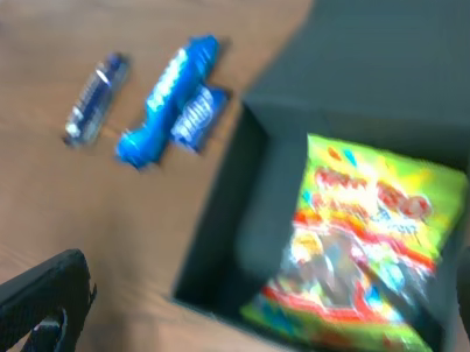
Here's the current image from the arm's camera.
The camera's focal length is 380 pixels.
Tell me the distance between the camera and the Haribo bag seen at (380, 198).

318 millimeters

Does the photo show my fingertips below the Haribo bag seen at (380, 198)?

yes

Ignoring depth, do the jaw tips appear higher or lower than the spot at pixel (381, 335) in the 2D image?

higher

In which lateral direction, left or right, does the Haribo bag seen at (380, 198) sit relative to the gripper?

right

